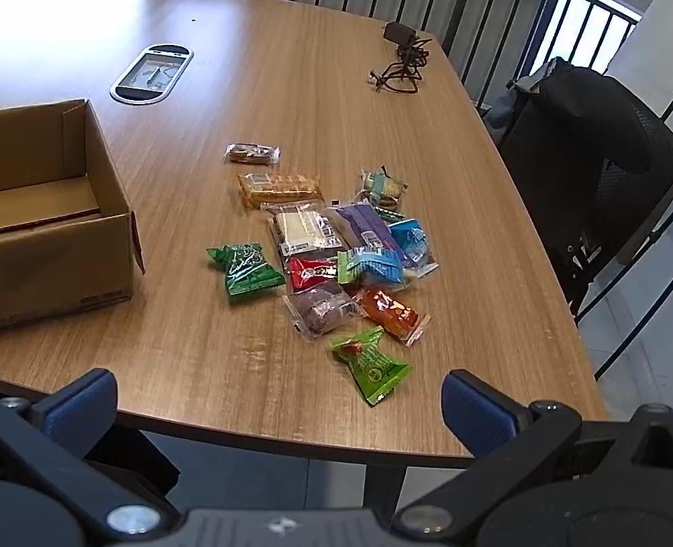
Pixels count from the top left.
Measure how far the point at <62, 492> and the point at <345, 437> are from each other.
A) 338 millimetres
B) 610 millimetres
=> A) 338 millimetres
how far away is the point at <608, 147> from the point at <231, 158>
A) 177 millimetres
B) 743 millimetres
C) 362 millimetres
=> B) 743 millimetres
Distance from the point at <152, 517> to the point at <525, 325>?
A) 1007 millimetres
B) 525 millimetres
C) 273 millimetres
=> B) 525 millimetres
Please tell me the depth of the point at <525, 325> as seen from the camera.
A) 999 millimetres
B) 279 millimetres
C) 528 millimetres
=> C) 528 millimetres
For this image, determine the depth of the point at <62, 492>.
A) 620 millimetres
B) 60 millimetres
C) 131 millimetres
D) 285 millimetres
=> B) 60 millimetres
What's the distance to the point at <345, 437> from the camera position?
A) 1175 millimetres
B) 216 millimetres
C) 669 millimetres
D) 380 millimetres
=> D) 380 millimetres
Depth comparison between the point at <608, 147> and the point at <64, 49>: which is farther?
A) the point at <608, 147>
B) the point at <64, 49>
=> A) the point at <608, 147>
